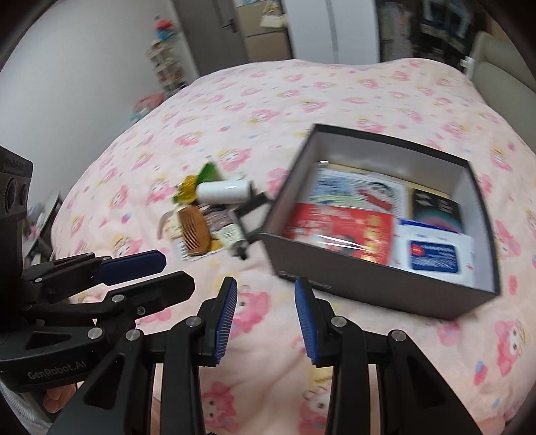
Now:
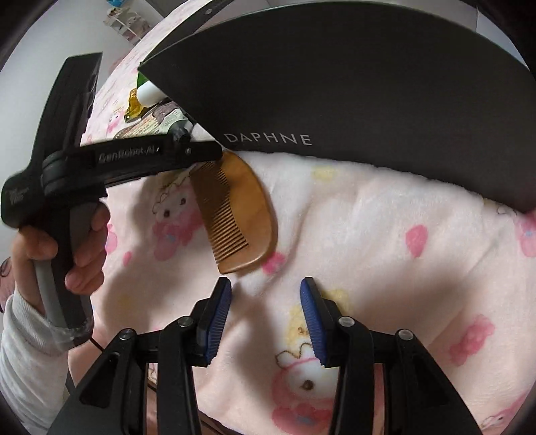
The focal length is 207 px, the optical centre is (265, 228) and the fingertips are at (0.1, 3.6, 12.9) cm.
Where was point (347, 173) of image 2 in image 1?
[346, 305]
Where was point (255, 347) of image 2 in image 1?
[287, 392]
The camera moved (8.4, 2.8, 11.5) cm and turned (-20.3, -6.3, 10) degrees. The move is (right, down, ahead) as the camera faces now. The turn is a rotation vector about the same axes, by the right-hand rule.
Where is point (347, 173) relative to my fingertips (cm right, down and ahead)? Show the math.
Match in image 1: (346, 305)
Lens distortion: too large to triangulate
Depth ≈ 12.6 cm
Right of the camera ≈ 5.4 cm
Down from the camera ≈ -3.7 cm
Offset = (right, down, depth) − fingertips = (5.4, -3.7, 12.6) − (0.1, 3.6, 12.9) = (5.3, -7.3, -0.3) cm
Between the fingers? no
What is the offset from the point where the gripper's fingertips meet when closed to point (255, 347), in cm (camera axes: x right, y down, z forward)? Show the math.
Match in image 1: (287, 392)
Lens distortion: too large to triangulate
Depth ≈ 11.2 cm
Right of the camera ≈ -0.6 cm
Down from the camera ≈ 7.3 cm
Offset = (right, down, depth) − fingertips = (-0.6, 7.3, 11.2) − (0.1, 3.6, 12.9) = (-0.7, 3.7, -1.7) cm
Between the fingers? no
